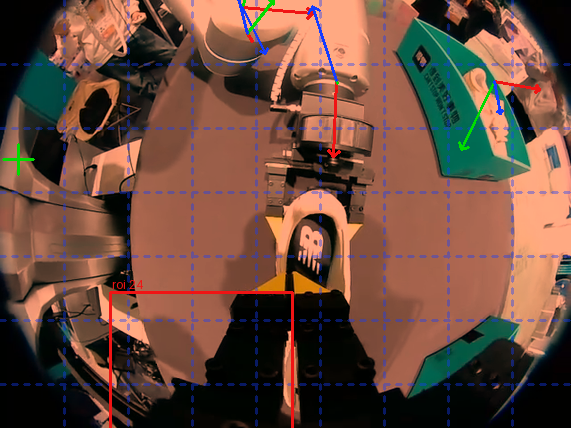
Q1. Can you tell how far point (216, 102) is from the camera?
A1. The camera is 30.9 centimeters from point (216, 102).

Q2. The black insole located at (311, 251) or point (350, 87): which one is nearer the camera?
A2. Looks like point (350, 87).

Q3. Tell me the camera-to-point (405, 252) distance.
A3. Looks like 26.5 centimeters.

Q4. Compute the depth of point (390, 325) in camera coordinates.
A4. The camera is 24.8 centimeters from point (390, 325).

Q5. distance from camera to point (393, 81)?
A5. 31.2 centimeters, roughly.

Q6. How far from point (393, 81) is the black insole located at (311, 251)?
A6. 40.5 centimeters

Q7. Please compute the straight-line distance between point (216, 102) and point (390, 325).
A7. About 52.5 centimeters apart.

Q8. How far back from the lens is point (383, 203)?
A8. About 27.7 centimeters.

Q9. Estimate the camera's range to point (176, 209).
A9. 28.2 centimeters, roughly.

